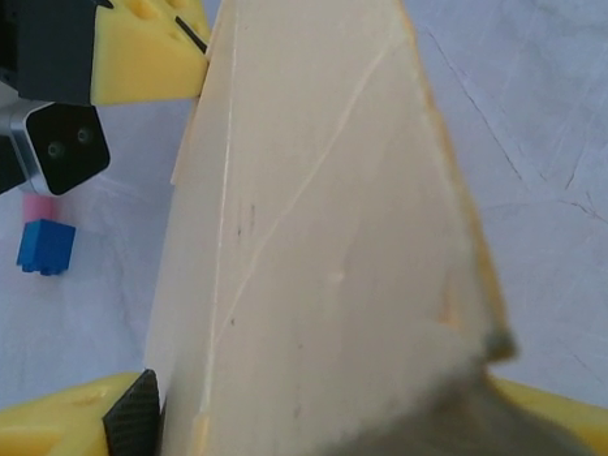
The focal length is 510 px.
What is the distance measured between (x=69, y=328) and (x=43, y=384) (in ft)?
0.169

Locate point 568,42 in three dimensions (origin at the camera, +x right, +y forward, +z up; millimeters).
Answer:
(113, 215, 79)

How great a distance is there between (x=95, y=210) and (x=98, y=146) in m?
0.207

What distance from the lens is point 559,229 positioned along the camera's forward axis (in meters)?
0.201

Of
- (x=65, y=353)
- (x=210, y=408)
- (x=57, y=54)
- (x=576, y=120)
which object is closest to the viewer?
(x=210, y=408)

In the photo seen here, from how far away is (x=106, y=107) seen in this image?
0.473m

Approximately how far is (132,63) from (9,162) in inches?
3.76

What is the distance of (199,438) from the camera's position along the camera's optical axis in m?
0.071

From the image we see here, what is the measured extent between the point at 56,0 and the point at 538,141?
0.618 ft

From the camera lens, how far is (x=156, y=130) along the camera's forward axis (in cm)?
40.7

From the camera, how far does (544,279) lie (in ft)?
0.654

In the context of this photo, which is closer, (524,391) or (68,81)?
(524,391)

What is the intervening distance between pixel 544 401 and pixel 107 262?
1.237ft

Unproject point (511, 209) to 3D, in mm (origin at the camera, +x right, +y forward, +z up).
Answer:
(86, 214, 8)

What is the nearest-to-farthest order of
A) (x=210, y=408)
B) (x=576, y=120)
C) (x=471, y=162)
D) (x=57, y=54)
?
(x=210, y=408) < (x=57, y=54) < (x=576, y=120) < (x=471, y=162)

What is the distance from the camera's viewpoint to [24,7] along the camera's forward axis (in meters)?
0.160

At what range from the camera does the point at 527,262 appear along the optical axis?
20.5cm

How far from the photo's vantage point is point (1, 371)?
47.0 centimetres

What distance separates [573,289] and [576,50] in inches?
3.97

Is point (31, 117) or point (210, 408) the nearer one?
point (210, 408)

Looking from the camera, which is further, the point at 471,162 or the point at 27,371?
the point at 27,371

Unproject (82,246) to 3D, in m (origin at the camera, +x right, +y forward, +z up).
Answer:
(-0.190, 0.434, -0.016)

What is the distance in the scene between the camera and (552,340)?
0.633ft
